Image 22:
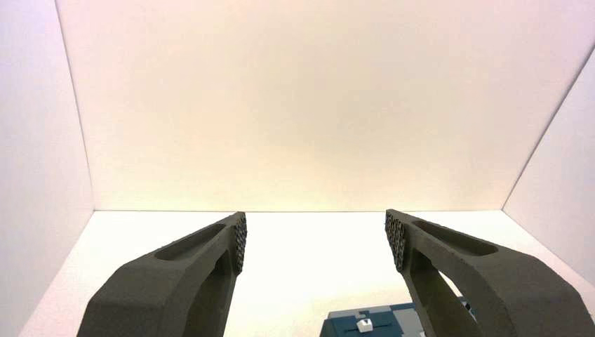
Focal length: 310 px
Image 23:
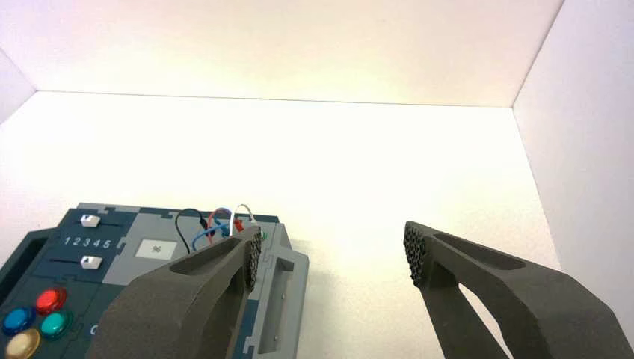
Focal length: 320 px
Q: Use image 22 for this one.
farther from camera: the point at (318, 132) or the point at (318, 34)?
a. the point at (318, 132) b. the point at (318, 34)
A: a.
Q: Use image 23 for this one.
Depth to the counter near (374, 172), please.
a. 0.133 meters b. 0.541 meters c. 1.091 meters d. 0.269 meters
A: b.
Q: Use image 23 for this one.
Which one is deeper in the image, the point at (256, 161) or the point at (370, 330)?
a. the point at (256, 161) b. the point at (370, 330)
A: a.
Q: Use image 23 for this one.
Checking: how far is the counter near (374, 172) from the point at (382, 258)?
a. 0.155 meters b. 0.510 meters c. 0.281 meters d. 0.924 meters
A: a.
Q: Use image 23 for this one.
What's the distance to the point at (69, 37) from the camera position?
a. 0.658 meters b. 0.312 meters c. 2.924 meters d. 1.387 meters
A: a.
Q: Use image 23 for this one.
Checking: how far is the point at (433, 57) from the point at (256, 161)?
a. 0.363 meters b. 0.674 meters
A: a.
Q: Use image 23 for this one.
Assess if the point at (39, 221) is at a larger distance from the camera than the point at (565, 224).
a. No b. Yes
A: b.
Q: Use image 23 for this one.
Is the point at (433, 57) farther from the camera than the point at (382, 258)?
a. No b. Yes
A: b.
